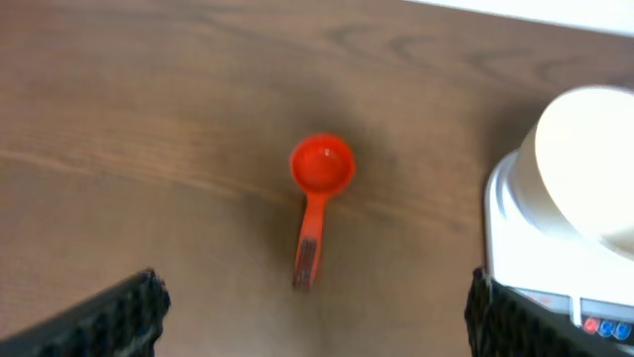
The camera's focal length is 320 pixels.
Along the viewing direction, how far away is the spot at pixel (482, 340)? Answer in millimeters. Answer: Depth: 91 mm.
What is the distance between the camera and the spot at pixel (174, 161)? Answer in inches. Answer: Maybe 13.8 in.
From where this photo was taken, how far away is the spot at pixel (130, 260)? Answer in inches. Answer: I'd estimate 12.0 in.
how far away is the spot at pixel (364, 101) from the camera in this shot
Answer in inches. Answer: About 15.7 in.
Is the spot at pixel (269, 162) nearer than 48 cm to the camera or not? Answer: Yes.
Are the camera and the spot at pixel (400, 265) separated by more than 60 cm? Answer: No.
